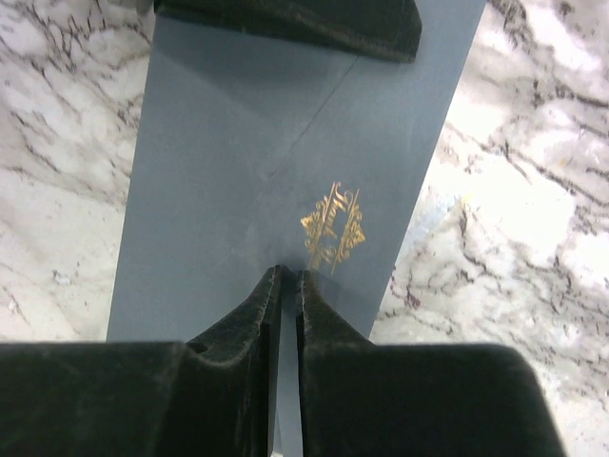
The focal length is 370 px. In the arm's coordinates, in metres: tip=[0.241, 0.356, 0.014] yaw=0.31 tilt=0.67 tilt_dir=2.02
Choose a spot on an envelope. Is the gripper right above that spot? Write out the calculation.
Envelope: pixel (238, 171)
Where the gripper would land: (294, 277)
Offset right in the picture ≈ -0.021 m
Offset up in the picture ≈ 0.043 m
Picture right, in the arm's axes = (cos(yaw), sin(yaw)) = (cos(0.31), sin(0.31)) = (0.952, 0.305)
Picture up, in the arm's axes = (-sin(yaw), cos(yaw)) = (-0.305, 0.952)
Move = offset right × picture right + offset up × picture up = -0.021 × (0.952, 0.305) + 0.043 × (-0.305, 0.952) = (-0.033, 0.035) m
New position = tip + move = (0.241, 0.356) + (-0.033, 0.035) = (0.208, 0.391) m
Length of the move = √((-0.033)² + 0.035²) = 0.048 m
Lined up (within 0.02 m)? 0.048 ≥ 0.02, so no
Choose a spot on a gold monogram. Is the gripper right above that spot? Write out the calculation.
Gold monogram: pixel (334, 228)
Where the gripper would land: (294, 277)
Offset right in the picture ≈ 0.016 m
Offset up in the picture ≈ 0.021 m
Picture right, in the arm's axes = (cos(yaw), sin(yaw)) = (cos(0.31), sin(0.31)) = (0.952, 0.305)
Picture up, in the arm's axes = (-sin(yaw), cos(yaw)) = (-0.305, 0.952)
Move = offset right × picture right + offset up × picture up = 0.016 × (0.952, 0.305) + 0.021 × (-0.305, 0.952) = (0.009, 0.025) m
New position = tip + move = (0.241, 0.356) + (0.009, 0.025) = (0.250, 0.381) m
Length of the move = √(0.009² + 0.025²) = 0.027 m
Lined up (within 0.02 m)? 0.027 ≥ 0.02, so no
